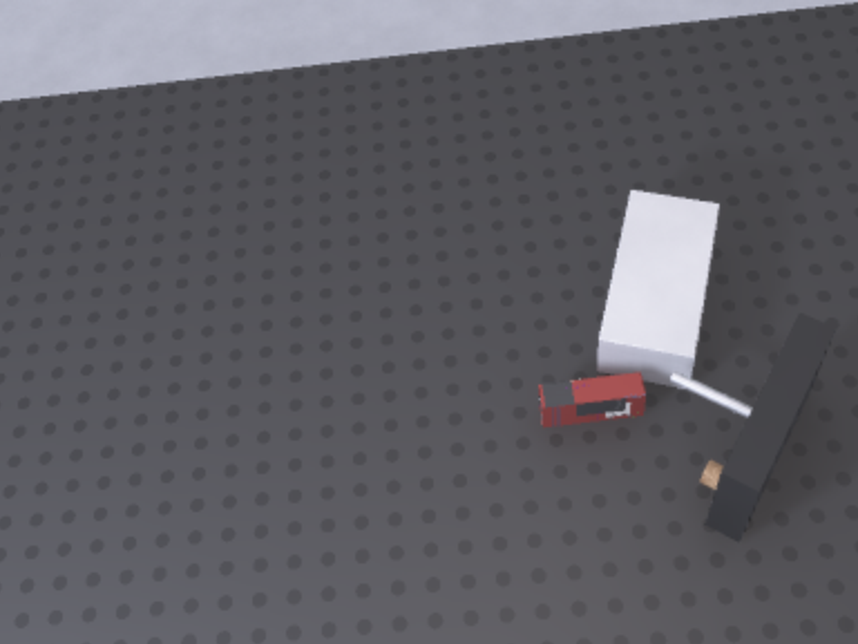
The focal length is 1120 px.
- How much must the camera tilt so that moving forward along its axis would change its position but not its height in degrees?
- 60°
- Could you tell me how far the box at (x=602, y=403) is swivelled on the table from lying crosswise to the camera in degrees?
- 5°
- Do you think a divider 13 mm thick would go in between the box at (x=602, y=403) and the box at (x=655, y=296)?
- No
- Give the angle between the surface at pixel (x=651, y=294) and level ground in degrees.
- 0°
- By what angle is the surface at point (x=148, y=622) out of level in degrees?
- 0°
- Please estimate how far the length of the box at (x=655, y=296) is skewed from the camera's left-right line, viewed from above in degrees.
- 75°
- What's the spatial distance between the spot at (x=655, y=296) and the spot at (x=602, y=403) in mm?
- 79 mm
